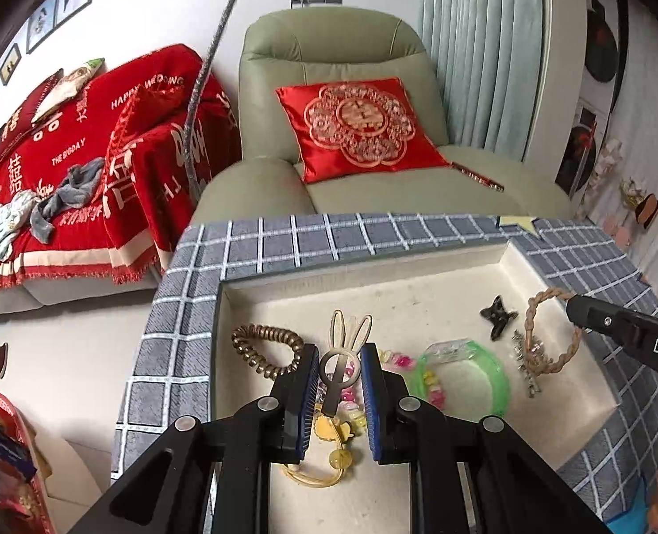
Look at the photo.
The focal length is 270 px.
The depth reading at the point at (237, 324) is 21.2cm.
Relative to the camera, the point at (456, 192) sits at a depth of 57.3cm.
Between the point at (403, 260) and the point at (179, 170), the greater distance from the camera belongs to the point at (179, 170).
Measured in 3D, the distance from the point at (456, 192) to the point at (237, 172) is 51.2cm.
